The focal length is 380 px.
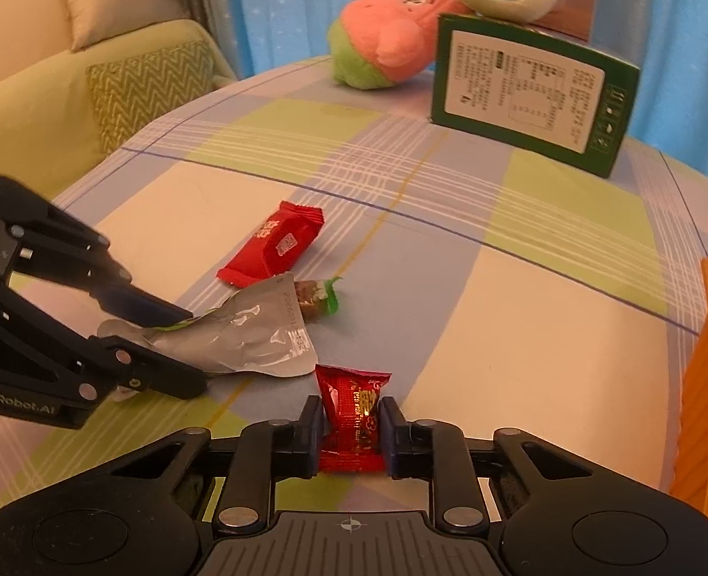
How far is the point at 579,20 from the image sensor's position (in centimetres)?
32.7

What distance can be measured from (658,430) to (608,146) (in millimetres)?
282

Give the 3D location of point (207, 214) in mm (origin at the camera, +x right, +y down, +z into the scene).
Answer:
(-113, -58, 280)

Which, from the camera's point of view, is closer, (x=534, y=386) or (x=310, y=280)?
(x=534, y=386)

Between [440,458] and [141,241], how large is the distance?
27.0cm

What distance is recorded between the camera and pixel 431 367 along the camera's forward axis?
0.19 m

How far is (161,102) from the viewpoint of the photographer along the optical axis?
3.161 feet

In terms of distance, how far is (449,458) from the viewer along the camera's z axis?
0.08 metres

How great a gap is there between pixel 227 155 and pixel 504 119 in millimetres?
280

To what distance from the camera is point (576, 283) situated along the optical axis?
0.23 m

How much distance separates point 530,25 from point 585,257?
270 millimetres

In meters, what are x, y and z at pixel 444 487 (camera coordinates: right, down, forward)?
(0.017, 0.037, 0.064)

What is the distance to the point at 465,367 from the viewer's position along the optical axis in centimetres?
18.7

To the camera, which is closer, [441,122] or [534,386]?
[534,386]

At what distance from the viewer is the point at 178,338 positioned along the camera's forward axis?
17.3 centimetres

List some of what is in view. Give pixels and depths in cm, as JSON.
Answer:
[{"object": "counter", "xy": [530, 313], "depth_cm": 21.0}, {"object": "small red candy", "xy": [352, 418], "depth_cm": 13.9}]

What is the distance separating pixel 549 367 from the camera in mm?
185

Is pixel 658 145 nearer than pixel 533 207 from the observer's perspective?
No
